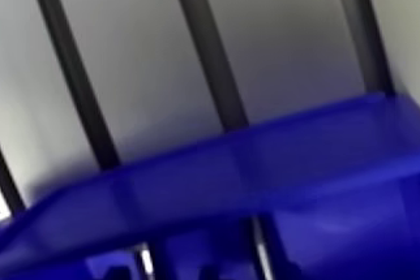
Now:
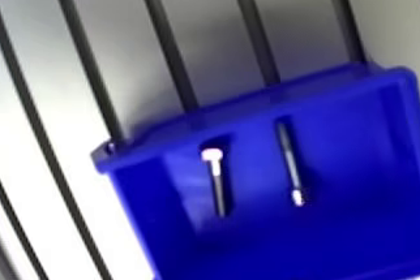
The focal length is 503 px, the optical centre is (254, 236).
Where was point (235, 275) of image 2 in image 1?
out of view
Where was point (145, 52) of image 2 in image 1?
[39, 79]
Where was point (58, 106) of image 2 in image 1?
out of view
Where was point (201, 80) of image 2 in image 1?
[122, 122]
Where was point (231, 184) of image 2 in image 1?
out of view
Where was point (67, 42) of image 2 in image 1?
out of view
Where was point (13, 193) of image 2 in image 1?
out of view
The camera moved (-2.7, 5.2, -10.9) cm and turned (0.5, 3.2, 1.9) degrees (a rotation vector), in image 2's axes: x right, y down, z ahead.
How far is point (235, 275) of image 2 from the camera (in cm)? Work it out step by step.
Match in image 1: out of view, so can't triangulate
Depth by eye ≈ 28.7 cm
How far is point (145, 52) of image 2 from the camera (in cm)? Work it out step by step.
Match in image 1: (39, 79)
Lens distortion: too large to triangulate
Depth by eye ≈ 27.0 cm
